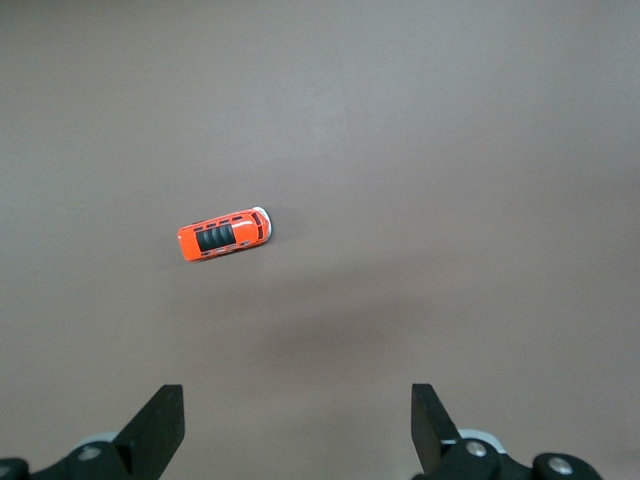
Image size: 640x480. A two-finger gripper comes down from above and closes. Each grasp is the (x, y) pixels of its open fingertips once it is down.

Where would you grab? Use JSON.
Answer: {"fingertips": [[221, 208], [234, 256]]}

